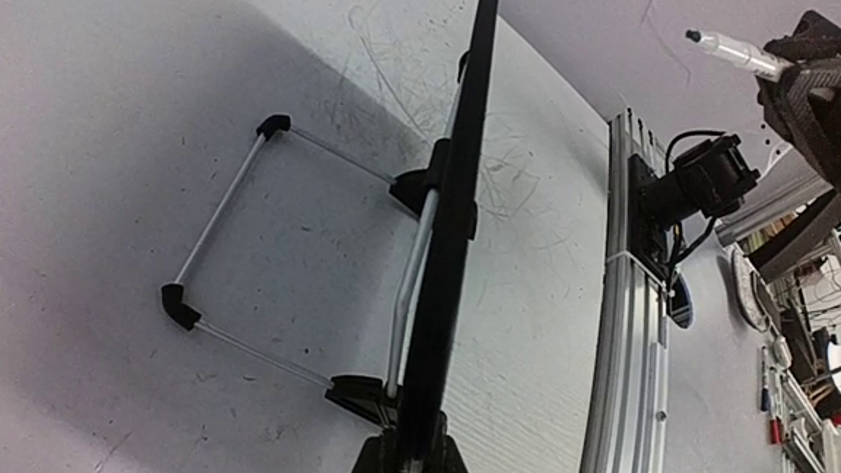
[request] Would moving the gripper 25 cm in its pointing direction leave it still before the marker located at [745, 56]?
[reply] no
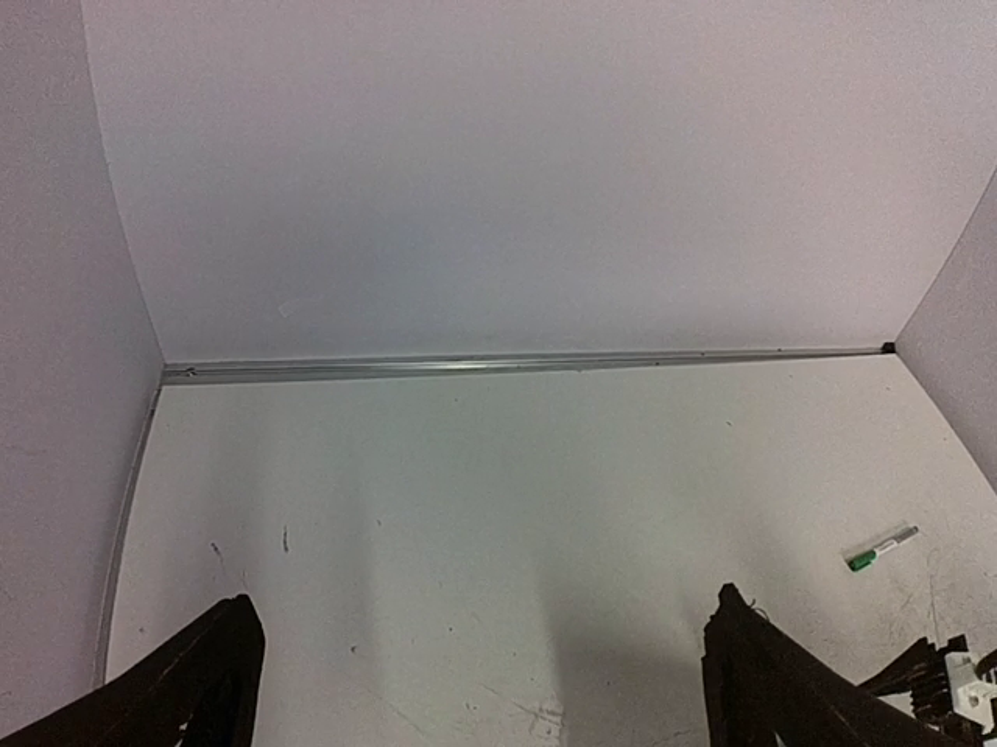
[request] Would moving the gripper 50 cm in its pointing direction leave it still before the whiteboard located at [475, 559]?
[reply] no
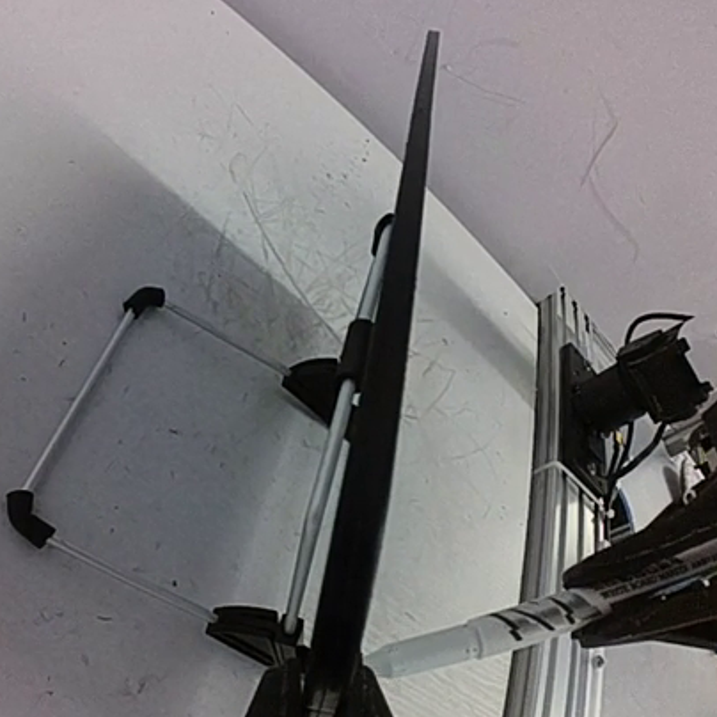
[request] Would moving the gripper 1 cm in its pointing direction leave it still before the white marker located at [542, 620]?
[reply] yes
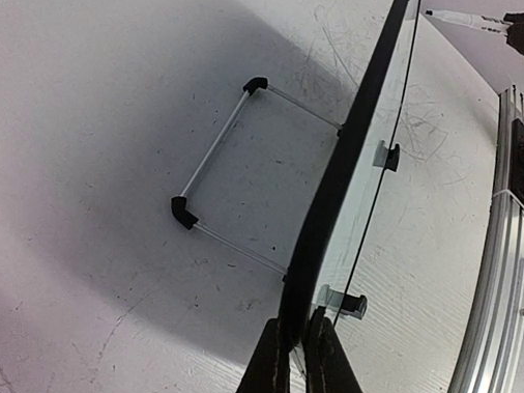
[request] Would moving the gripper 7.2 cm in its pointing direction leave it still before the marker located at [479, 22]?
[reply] yes
